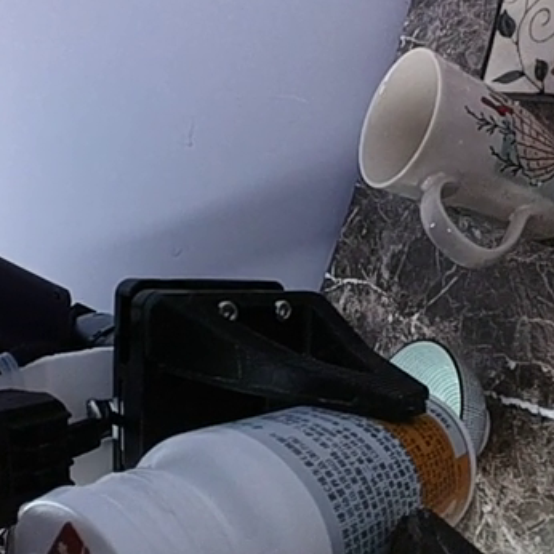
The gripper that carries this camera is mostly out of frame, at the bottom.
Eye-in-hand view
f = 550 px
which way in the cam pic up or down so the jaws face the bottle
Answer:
It's up.
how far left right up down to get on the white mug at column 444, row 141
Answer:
Adjust 13 cm right and 3 cm up.
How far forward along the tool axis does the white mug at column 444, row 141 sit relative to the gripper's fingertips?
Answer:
21 cm from the fingertips.
